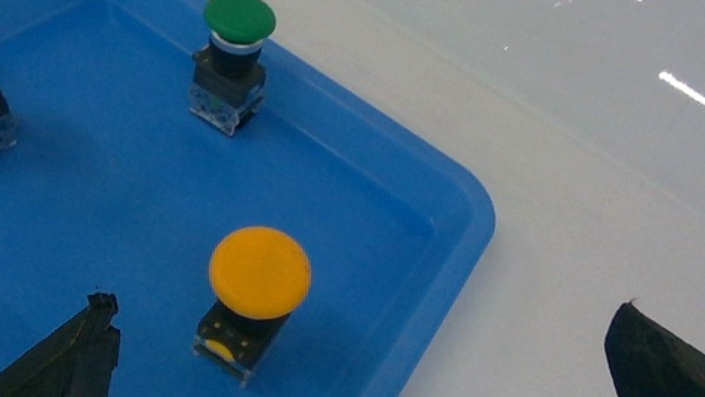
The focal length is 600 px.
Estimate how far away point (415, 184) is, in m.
0.35
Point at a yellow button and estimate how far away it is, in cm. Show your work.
Location: (259, 265)
Endpoints: (214, 250), (306, 296)
Apparent size = √((306 - 214)² + (296 - 250)²) = 103 px
Actual size ≈ 3.8 cm
Depth = focal length · actual size / apparent size = 600 · 3.8 / 103 = 22.1 cm
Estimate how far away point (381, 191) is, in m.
0.36
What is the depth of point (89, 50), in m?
0.38
